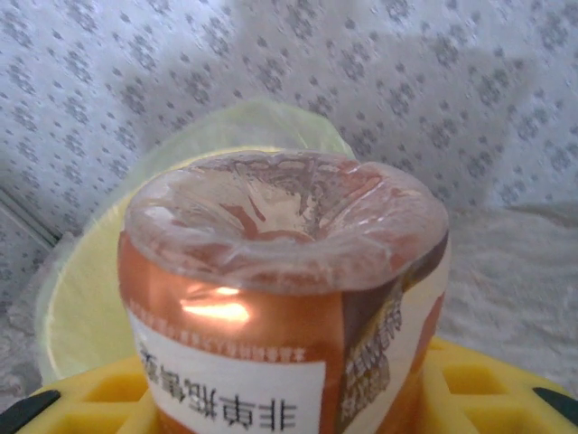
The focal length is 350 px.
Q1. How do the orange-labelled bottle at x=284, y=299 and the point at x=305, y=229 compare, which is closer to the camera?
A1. orange-labelled bottle at x=284, y=299

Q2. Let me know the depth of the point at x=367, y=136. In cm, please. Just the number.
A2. 54.4

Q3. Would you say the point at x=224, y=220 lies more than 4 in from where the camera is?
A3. no

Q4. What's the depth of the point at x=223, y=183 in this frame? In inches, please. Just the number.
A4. 3.4

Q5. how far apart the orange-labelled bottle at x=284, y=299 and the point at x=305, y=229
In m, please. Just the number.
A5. 0.044

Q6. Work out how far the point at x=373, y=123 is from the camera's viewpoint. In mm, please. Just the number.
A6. 526

